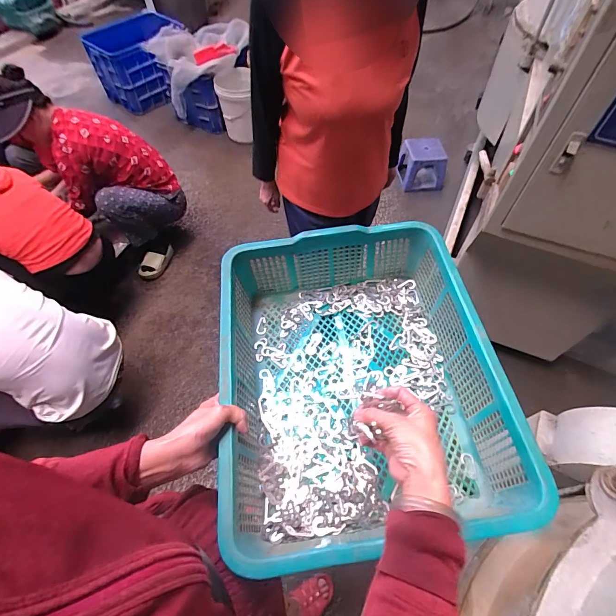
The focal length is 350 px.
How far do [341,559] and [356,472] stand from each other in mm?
159

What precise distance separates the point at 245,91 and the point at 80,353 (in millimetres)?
1823

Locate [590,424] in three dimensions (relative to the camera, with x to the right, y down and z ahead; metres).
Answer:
(0.546, 0.227, 0.628)

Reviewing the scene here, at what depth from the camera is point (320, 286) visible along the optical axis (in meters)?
0.689

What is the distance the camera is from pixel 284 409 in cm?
55.6

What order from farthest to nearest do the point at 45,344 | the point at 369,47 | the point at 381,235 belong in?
the point at 45,344 → the point at 369,47 → the point at 381,235

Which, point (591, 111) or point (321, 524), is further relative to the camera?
point (591, 111)

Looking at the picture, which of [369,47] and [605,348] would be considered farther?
[605,348]

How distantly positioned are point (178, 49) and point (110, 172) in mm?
1202

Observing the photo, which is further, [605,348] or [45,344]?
[605,348]

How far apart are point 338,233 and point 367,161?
1.405 ft

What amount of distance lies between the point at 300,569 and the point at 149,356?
1.448 meters

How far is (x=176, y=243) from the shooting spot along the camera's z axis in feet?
6.527

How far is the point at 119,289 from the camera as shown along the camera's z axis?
181.0 centimetres

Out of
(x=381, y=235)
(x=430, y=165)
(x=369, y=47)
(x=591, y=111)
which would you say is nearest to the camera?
(x=381, y=235)

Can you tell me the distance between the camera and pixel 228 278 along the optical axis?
1.892 feet

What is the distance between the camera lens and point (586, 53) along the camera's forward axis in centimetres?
64.7

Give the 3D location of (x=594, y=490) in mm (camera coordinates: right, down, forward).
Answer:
(342, 218, 382)

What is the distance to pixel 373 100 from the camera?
0.844 meters

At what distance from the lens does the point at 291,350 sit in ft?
2.038

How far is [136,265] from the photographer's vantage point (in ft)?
6.016

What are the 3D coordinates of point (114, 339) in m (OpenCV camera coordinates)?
(-0.686, 0.117, 1.264)

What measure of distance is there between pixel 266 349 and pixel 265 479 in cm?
21.9
